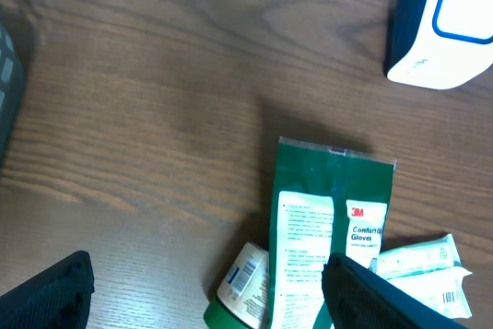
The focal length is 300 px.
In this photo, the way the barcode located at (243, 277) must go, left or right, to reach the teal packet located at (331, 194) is right.
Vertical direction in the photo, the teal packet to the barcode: down.
